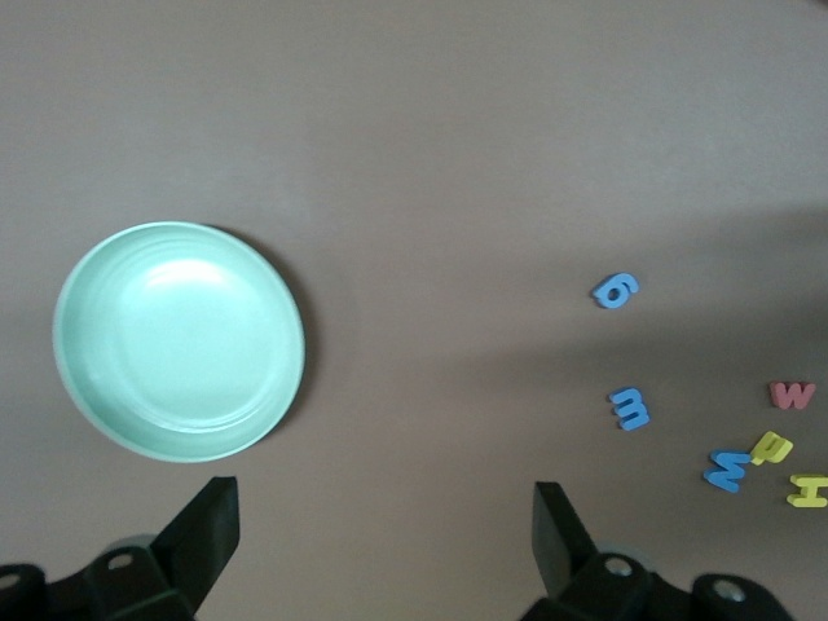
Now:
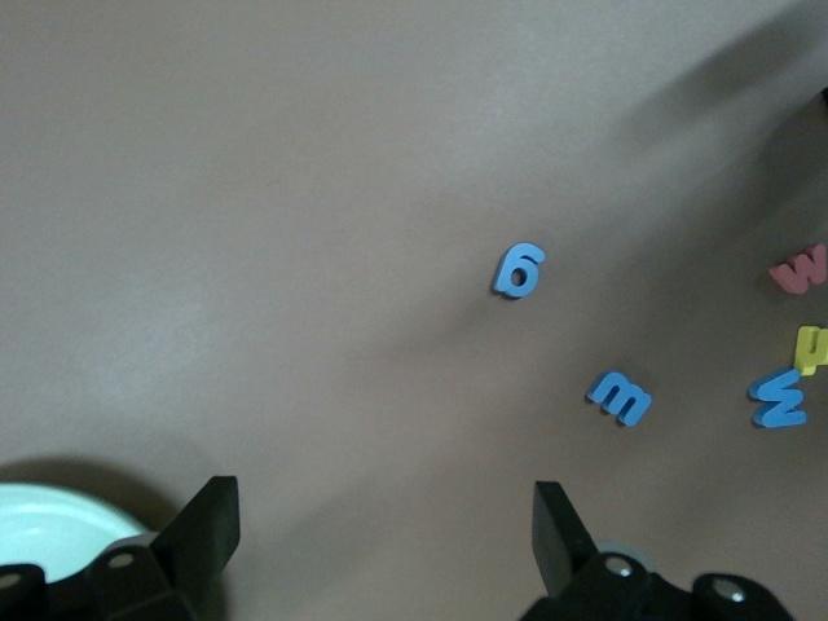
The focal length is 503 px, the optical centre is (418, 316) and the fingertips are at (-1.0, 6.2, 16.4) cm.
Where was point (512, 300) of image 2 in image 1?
[602, 308]
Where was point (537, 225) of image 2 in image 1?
[642, 267]
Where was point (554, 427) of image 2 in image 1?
[577, 403]
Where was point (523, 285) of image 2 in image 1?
[614, 301]
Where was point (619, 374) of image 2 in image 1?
[637, 392]
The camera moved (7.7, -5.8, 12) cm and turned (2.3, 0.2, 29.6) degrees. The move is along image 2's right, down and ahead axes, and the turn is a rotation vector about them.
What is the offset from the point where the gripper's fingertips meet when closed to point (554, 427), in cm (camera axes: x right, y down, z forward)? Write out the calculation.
Same point in image 1: (577, 403)
Lens distortion: small
With the camera's turn undone = (577, 403) rotated by (-2.3, -0.2, -29.6) degrees = (603, 333)
Shift in y = 333 - 427 = -94 px
Pixels from centre = 333 - 316 = 17 px
Depth = (focal length * move down - pixels from centre * move ahead) / shift = (503 * (-5.8) - 17 * 12) / (-94) = (-2917.4 - 204) / (-94) = -3121.4 / (-94) = 33.2 cm
Right of the camera = (x - centre x) * depth / focal length = (554 - 418) * 33.2 / 503 = 9.0 cm
Down from the camera = (y - centre y) * depth / focal length = (427 - 316) * 33.2 / 503 = 7.3 cm
From the fingertips = (right, down, depth) - fingertips = (9.0, 7.3, 33.2) - (-1.0, 6.2, 16.4) = (10.0, 1.1, 16.8) cm
Between the fingers? no
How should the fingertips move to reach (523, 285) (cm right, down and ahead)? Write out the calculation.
Same point in image 1: (614, 301)
Lens distortion: small
With the camera's turn undone = (614, 301) rotated by (-2.3, -0.2, -29.6) degrees = (584, 226)
Shift in x = 584 - 523 = 61 px
Pixels from centre = 584 - 418 = 166 px
Depth = (focal length * move right - pixels from centre * move ahead) / shift = (503 * 7.7 - 166 * 12) / 61 = (3873.1 - 1992) / 61 = 1881.1 / 61 = 30.8 cm
Right of the camera = (x - centre x) * depth / focal length = (523 - 418) * 30.8 / 503 = 6.4 cm
Down from the camera = (y - centre y) * depth / focal length = (285 - 316) * 30.8 / 503 = -1.9 cm
From the fingertips = (right, down, depth) - fingertips = (6.4, -1.9, 30.8) - (-1.0, 6.2, 16.4) = (7.4, -8.1, 14.4) cm
Between the fingers? no
